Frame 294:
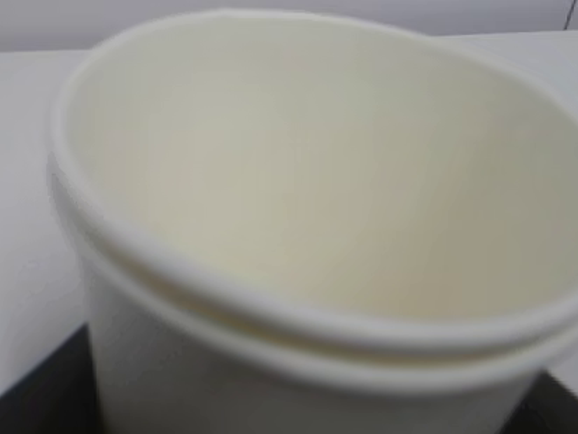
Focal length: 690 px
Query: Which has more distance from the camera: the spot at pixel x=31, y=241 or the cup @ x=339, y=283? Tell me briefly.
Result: The spot at pixel x=31, y=241, I'd say.
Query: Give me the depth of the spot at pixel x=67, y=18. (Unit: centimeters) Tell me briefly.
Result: Close to 29.8 cm.
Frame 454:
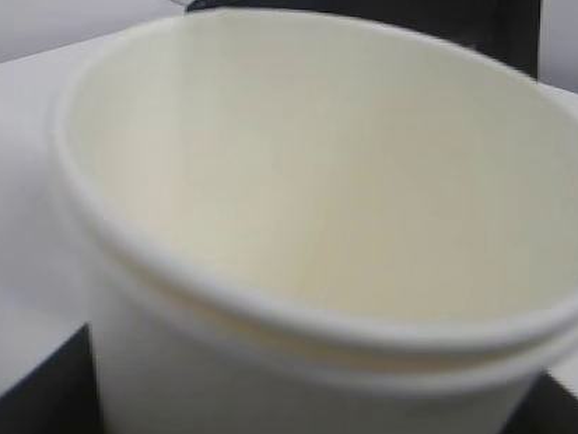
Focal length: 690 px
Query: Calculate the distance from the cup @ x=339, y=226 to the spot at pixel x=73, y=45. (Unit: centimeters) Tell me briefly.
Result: Just about 44.3 cm.
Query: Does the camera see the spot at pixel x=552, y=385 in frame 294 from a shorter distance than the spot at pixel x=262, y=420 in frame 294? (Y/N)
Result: N
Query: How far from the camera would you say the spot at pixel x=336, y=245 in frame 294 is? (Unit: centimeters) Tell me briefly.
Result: Roughly 13.2 cm.
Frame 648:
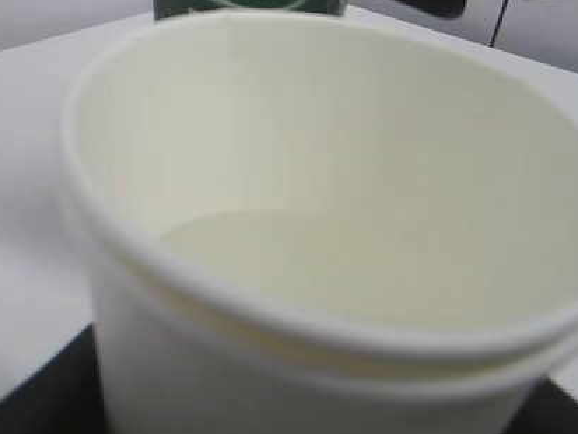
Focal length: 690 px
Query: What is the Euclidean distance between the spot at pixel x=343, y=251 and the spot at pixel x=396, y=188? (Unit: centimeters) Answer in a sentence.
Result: That's roughly 1.8 cm.
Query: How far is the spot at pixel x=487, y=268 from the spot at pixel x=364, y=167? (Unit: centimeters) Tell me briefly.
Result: Best guess: 2.8 cm.
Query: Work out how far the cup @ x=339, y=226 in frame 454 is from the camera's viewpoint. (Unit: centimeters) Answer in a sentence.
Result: I'd say 12.9 cm.
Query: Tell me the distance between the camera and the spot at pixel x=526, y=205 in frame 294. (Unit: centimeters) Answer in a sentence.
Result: It's about 10.3 cm away.
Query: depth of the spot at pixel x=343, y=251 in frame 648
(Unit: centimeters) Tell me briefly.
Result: Around 13.3 cm.
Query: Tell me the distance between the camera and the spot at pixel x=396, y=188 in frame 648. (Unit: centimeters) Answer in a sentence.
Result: Its depth is about 12.3 cm.
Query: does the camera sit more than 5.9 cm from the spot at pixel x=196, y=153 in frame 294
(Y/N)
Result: Y
